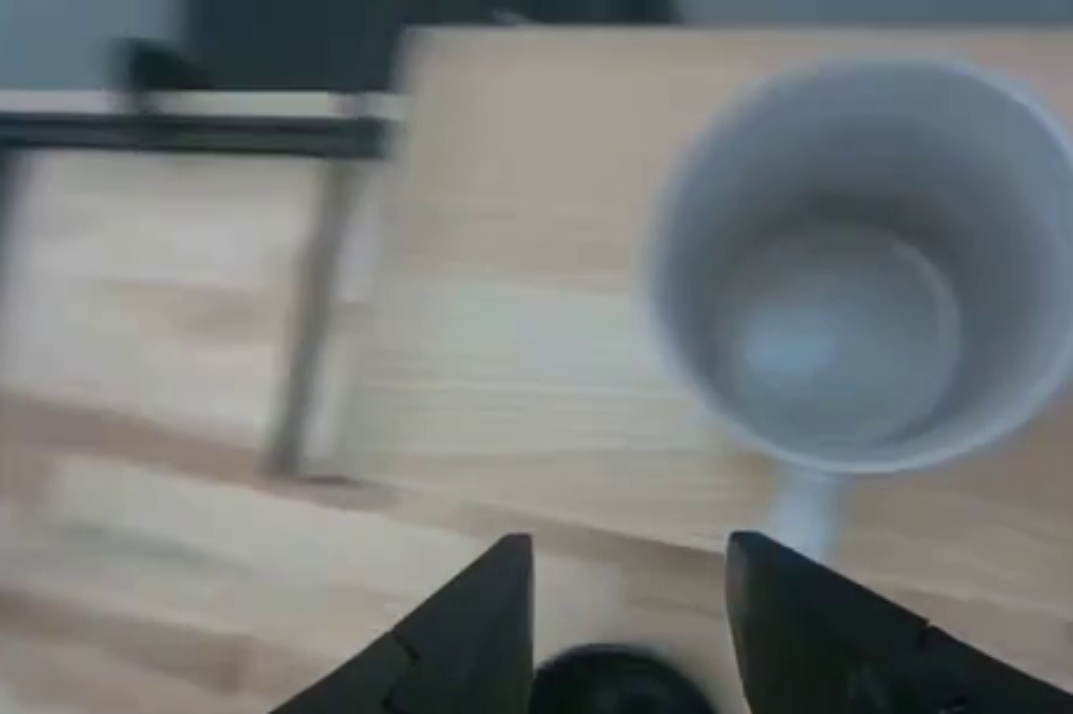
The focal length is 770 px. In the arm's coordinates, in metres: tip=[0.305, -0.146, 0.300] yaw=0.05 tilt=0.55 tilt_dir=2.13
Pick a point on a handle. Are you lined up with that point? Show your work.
Handle: pixel (802, 510)
Spot straight below the gripper: (743, 528)
Error right in the picture ≈ 0.027 m
Error up in the picture ≈ 0.009 m
Picture right, in the arm's axes = (cos(yaw), sin(yaw)) = (cos(0.05), sin(0.05)) = (0.999, 0.050)
Picture up, in the arm's axes = (-sin(yaw), cos(yaw)) = (-0.050, 0.999)
Move = error right * picture right + error up * picture up = 0.027 * (0.999, 0.050) + 0.009 * (-0.050, 0.999) = (0.027, 0.010) m
Goal = tip + move = (0.305, -0.146) + (0.027, 0.010) = (0.332, -0.136) m
Length of the move = sqrt(0.027^2 + 0.010^2) = 0.029 m
Lined up (within 0.02 m)? 0.029 >= 0.02, so no
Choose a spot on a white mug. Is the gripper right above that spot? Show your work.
White mug: pixel (880, 260)
Spot straight below the gripper: (743, 528)
Error right in the picture ≈ 0.057 m
Error up in the picture ≈ 0.095 m
Picture right, in the arm's axes = (cos(yaw), sin(yaw)) = (cos(0.05), sin(0.05)) = (0.999, 0.050)
Picture up, in the arm's axes = (-sin(yaw), cos(yaw)) = (-0.050, 0.999)
Move = error right * picture right + error up * picture up = 0.057 * (0.999, 0.050) + 0.095 * (-0.050, 0.999) = (0.052, 0.098) m
Goal = tip + move = (0.305, -0.146) + (0.052, 0.098) = (0.357, -0.048) m
Length of the move = sqrt(0.052^2 + 0.098^2) = 0.111 m
Lined up (within 0.02 m)? 0.111 >= 0.02, so no
